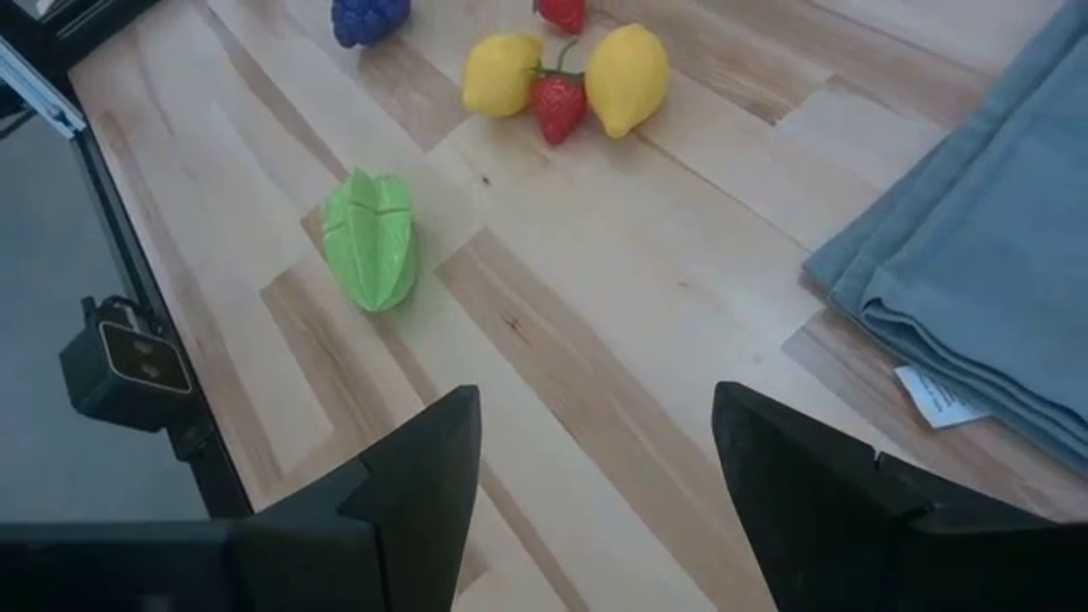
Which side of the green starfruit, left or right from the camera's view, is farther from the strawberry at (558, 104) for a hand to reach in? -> left
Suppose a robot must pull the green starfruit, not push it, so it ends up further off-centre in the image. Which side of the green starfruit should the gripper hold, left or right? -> left
